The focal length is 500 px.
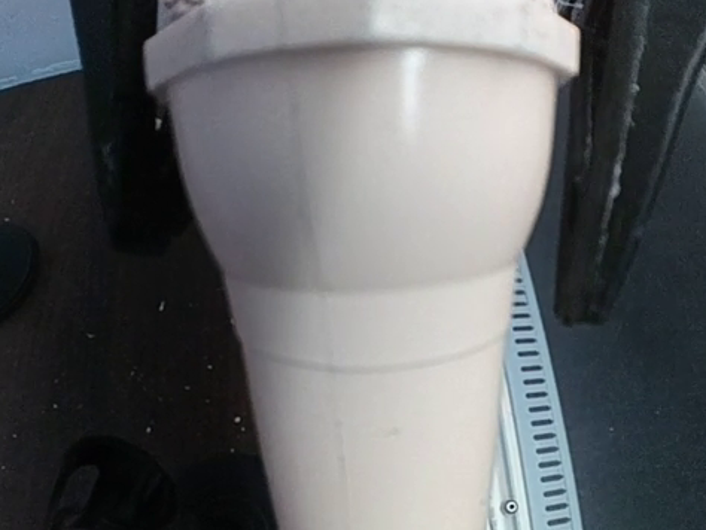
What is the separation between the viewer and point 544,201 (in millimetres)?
456

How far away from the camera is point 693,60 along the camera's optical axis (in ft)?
0.163

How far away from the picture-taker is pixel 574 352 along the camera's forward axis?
37.6 cm

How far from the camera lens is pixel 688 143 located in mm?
516

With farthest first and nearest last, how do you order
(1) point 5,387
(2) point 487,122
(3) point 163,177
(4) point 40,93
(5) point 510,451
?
(4) point 40,93, (1) point 5,387, (5) point 510,451, (3) point 163,177, (2) point 487,122

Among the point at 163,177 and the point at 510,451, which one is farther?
the point at 510,451

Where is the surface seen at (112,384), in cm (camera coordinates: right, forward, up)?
(-19.4, 36.3, -9.2)

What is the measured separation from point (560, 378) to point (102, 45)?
38.0 centimetres

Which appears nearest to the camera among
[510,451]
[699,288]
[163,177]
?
[163,177]

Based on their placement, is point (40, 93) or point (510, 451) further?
point (40, 93)

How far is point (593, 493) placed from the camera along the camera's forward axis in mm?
315

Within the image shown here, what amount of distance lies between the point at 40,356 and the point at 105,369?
7.0 cm

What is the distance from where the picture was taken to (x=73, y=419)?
1.139 feet

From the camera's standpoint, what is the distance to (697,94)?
575 mm

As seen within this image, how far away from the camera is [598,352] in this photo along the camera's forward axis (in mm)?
376

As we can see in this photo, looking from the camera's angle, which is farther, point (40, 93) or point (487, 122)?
point (40, 93)

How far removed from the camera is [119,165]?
73 mm

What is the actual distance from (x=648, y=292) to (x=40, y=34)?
82.5 cm

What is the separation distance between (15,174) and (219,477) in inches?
16.66

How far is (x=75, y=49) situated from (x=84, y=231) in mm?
364

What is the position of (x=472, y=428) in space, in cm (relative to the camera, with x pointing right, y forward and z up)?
(1.4, 5.4, -1.8)

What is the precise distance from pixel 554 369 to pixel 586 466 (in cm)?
8.1

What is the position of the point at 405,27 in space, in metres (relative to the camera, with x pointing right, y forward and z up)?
(0.004, 0.038, 0.020)
